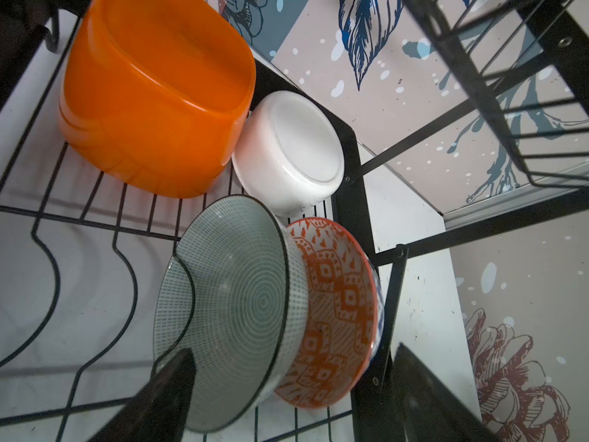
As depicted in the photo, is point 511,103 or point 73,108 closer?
point 73,108

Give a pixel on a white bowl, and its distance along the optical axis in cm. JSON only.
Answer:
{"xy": [298, 153], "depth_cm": 21.1}

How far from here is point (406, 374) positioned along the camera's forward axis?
0.081 m

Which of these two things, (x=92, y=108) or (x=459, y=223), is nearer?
(x=92, y=108)

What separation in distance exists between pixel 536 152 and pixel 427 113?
233 millimetres

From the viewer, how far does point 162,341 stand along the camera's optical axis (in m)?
0.166

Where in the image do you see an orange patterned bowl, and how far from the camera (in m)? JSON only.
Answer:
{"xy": [337, 306], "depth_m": 0.167}

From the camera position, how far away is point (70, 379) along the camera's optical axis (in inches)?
5.54

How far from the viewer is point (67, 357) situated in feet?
0.469

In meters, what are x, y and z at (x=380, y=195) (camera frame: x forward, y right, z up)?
(0.442, 0.152, 0.043)

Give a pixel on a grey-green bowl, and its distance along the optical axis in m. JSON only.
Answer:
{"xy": [233, 306], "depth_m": 0.164}

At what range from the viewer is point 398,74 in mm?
397

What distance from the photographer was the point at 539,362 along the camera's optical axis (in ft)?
1.454

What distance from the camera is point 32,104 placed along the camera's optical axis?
0.169 meters

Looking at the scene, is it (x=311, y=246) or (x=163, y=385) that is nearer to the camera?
(x=163, y=385)

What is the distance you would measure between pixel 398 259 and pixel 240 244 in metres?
0.141

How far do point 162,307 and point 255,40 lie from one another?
0.371 m

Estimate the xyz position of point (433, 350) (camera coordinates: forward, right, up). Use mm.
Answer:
(394, 218, -190)

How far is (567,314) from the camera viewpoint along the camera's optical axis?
0.437 metres

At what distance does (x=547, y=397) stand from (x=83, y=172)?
2.293 ft
